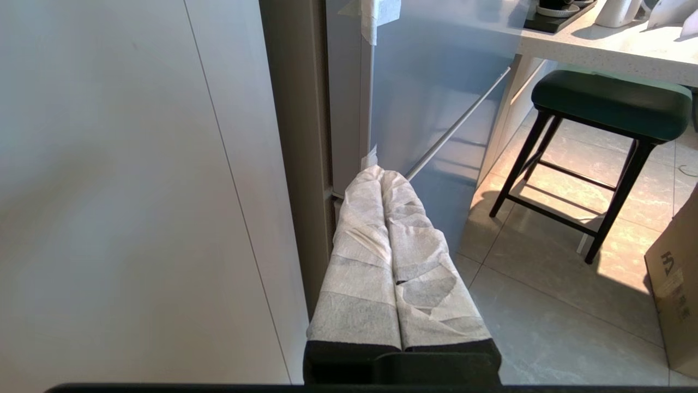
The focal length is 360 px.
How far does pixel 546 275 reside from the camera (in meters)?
1.263

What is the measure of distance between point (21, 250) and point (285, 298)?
0.286 metres

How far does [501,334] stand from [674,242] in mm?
658

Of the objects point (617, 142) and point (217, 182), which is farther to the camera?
point (617, 142)

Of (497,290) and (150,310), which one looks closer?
(150,310)

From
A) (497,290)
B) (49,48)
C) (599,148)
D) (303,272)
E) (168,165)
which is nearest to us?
(49,48)

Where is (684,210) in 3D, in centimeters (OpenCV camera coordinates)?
(110.4, 3.6, 115.4)

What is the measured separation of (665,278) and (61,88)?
5.145 feet

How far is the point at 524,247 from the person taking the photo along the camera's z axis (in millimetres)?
1356

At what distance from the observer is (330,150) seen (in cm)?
36.8

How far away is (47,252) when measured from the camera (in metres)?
0.236

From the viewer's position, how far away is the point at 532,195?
156.3 cm

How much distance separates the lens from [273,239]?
38.7cm

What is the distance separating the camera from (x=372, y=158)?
0.352m

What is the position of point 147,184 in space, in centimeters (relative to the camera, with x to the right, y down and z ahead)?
(-14.5, -1.2, 25.9)

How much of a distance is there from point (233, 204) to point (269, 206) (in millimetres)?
45

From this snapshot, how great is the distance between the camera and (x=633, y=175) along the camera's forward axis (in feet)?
3.589

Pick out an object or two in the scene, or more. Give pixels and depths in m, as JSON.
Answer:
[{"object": "stool", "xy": [608, 107], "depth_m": 1.002}]
